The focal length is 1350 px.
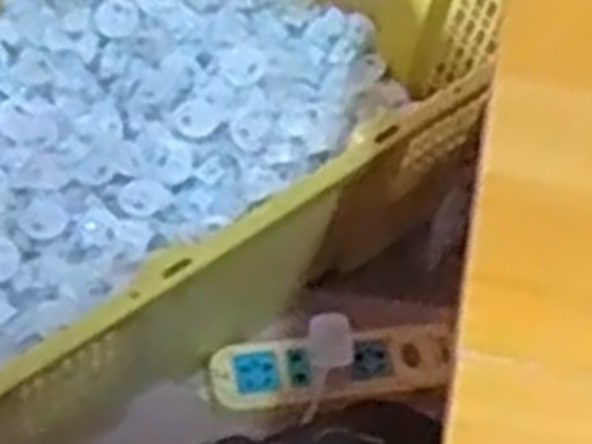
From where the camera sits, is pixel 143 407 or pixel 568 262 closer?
pixel 568 262

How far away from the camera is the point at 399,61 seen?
1047mm

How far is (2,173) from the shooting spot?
37.43 inches

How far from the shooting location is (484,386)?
492 mm

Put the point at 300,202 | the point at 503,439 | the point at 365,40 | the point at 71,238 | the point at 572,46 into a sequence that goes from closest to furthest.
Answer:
1. the point at 503,439
2. the point at 572,46
3. the point at 300,202
4. the point at 71,238
5. the point at 365,40

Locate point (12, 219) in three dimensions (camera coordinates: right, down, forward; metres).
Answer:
(-0.196, -0.002, 0.925)

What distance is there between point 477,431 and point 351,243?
2.029 feet

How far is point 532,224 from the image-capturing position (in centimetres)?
53.0

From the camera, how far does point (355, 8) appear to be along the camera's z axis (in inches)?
42.28

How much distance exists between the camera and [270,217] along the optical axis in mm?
821

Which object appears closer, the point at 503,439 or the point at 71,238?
the point at 503,439

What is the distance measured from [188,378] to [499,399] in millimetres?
554

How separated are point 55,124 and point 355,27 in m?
0.253

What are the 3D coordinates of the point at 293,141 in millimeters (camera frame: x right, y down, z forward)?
(-2, -60, 1005)

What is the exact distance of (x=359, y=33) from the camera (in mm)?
1069

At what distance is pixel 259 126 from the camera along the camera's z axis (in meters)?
1.016

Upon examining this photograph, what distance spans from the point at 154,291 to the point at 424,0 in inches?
13.20

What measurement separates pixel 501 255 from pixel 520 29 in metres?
0.110

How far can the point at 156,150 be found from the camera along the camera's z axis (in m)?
0.990

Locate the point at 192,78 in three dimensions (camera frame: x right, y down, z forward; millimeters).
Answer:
(-79, -109, 1034)

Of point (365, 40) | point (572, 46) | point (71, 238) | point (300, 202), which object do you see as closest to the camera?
point (572, 46)

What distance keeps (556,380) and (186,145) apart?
545mm

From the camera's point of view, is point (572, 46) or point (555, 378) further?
point (572, 46)
